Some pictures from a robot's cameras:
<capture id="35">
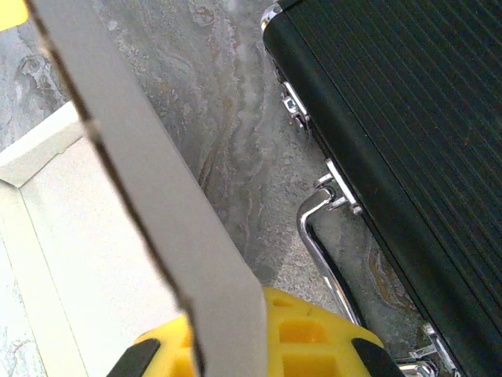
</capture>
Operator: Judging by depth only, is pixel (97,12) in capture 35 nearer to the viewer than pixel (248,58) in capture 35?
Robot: No
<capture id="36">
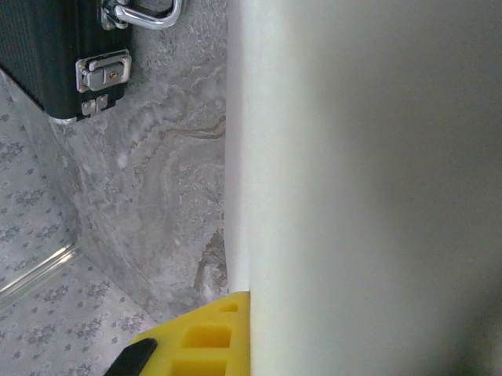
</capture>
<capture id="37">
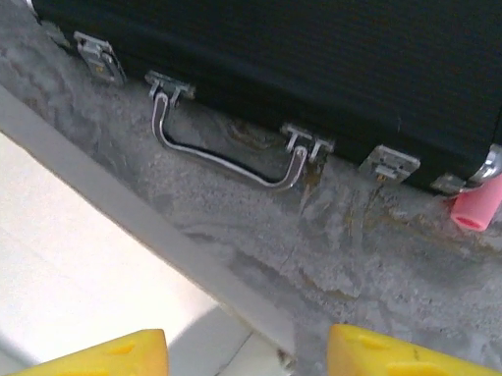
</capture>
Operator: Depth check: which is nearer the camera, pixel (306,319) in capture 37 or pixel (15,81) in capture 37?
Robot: Pixel (306,319) in capture 37
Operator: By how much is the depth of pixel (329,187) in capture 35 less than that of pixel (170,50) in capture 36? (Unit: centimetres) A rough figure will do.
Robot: 4 centimetres
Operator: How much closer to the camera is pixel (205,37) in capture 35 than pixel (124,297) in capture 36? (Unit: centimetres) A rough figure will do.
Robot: 45 centimetres
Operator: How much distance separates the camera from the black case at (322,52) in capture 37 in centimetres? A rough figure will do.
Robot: Roughly 21 centimetres
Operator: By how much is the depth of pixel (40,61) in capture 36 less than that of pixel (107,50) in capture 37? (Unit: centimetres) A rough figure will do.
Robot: 4 centimetres
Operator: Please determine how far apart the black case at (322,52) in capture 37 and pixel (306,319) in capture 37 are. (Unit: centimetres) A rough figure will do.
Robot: Roughly 16 centimetres
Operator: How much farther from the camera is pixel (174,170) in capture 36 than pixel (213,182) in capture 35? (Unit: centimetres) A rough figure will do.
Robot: 7 centimetres
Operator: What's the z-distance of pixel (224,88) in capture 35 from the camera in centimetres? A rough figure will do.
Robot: Roughly 24 centimetres
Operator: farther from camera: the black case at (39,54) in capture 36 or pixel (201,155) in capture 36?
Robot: Pixel (201,155) in capture 36
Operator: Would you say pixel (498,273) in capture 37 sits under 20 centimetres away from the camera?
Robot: No
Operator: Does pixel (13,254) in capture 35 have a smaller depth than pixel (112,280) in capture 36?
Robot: Yes
